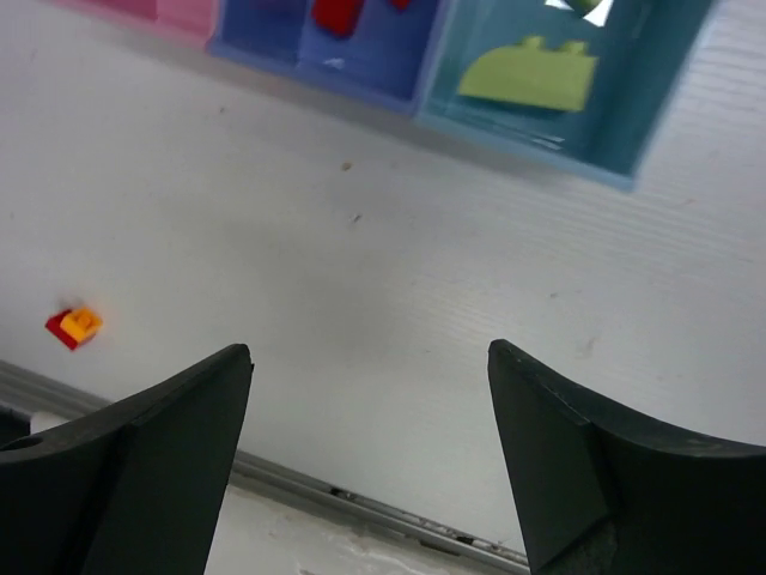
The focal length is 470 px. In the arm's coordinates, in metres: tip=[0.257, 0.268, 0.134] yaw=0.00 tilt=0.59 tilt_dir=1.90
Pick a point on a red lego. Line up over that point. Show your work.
Red lego: at (336, 17)
Going straight down, the gripper lands at: (419, 263)
Offset right in the image ≈ -0.032 m
Offset up in the image ≈ 0.113 m
Image right, in the arm's axes = (cos(yaw), sin(yaw)) = (cos(0.00), sin(0.00)) = (1.000, 0.000)
Image up, in the arm's axes = (-sin(yaw), cos(yaw)) = (0.000, 1.000)
Move = offset right × image right + offset up × image up = -0.032 × (1.000, 0.000) + 0.113 × (0.000, 1.000) = (-0.032, 0.113) m
Target = tip + move = (0.257, 0.268) + (-0.032, 0.113) = (0.225, 0.381) m
Length of the move = √((-0.032)² + 0.113²) = 0.117 m
Already lined up (within 0.02 m)? 0.117 ≥ 0.02, so no
